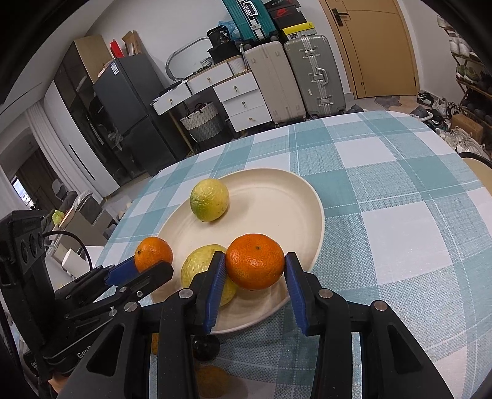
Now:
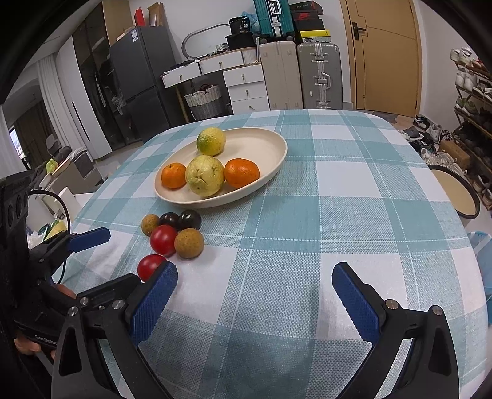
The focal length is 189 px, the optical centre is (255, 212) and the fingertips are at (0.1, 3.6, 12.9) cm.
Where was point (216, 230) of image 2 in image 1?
[243, 356]
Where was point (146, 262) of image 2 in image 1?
out of view
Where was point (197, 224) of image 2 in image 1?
[215, 350]
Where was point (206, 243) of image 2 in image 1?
[232, 374]
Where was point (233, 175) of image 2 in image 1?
[243, 275]
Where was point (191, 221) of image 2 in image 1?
[206, 346]
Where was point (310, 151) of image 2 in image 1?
[349, 194]
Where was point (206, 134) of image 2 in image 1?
[199, 194]
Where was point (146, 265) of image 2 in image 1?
out of view
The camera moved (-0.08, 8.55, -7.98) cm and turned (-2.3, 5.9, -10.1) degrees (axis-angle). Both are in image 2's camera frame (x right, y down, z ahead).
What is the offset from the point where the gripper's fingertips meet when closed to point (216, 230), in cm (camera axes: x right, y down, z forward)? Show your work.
Same point in image 1: (243, 356)
Lens distortion: too large to triangulate
Depth by eye ≈ 19.9 cm
Right of the camera = (x - centre x) * depth / focal length = (216 - 255) * 19.9 / 189 = -4.1 cm
Down from the camera = (y - centre y) * depth / focal length = (230 - 212) * 19.9 / 189 = 1.9 cm
From the fingertips = (right, down, depth) - fingertips = (-4.1, 1.9, 19.9) - (0.1, 3.6, 12.9) = (-4.2, -1.7, 7.0) cm
Would closing now pinch that exact spot? no
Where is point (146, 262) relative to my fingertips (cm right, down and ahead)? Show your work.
Same point in image 1: out of view, so can't triangulate
Depth by eye ≈ 13.4 cm
Right of the camera ≈ -9.0 cm
Down from the camera ≈ 4.2 cm
From the fingertips = (right, down, depth) - fingertips = (-9.0, 4.2, 13.4) - (0.1, 3.6, 12.9) = (-9.1, 0.6, 0.5) cm
Would closing now pinch that exact spot? no
